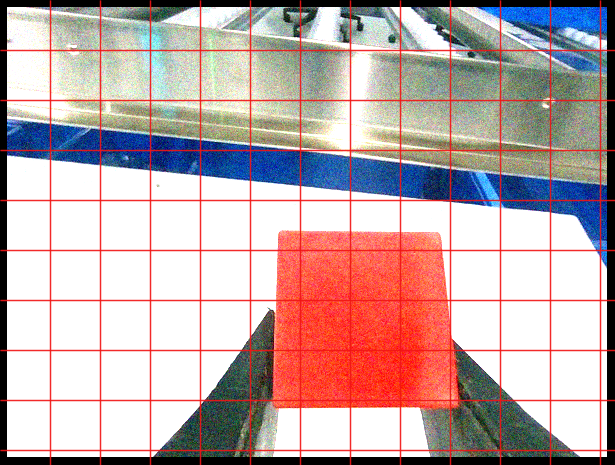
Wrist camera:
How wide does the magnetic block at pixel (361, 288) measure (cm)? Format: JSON {"answer_cm": 3}
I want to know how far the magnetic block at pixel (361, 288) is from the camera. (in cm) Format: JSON {"answer_cm": 8}
